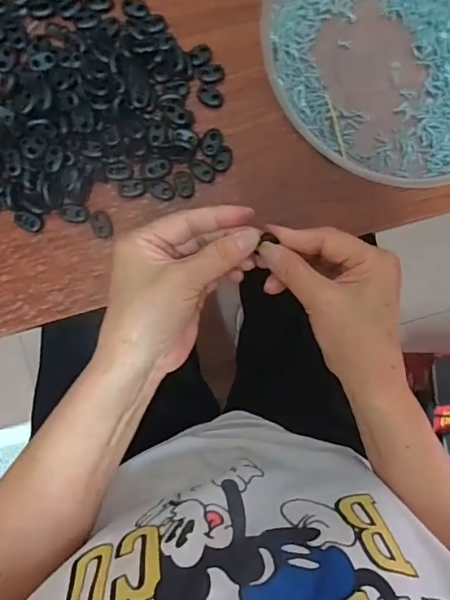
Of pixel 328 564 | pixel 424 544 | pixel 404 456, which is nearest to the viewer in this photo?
pixel 328 564

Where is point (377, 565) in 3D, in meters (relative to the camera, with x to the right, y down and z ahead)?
(0.084, 0.146, 0.251)

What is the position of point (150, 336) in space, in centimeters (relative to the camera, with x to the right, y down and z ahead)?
(-4.4, 2.3, 30.1)

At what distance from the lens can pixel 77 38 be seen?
1.365 feet

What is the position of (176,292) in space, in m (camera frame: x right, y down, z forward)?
(-0.029, -0.004, 0.304)

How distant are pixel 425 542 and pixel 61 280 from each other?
1.069 feet

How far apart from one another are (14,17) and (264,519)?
42.8 centimetres

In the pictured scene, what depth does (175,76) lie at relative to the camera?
41.2 centimetres

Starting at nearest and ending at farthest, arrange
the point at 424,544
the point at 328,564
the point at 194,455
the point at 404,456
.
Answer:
the point at 328,564 → the point at 424,544 → the point at 404,456 → the point at 194,455

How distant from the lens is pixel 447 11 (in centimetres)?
41.8

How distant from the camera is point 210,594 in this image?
0.238 metres

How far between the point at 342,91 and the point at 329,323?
0.229m

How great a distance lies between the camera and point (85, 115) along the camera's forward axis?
0.398m

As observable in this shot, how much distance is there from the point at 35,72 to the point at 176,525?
0.352 metres

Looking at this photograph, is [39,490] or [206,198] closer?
[39,490]

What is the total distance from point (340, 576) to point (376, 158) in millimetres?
323

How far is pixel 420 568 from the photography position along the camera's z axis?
0.851 ft

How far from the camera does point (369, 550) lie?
0.262 m

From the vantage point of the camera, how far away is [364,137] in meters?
0.414

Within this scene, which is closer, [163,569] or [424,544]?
[163,569]

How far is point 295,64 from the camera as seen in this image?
16.34 inches

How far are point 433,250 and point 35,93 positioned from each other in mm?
1113
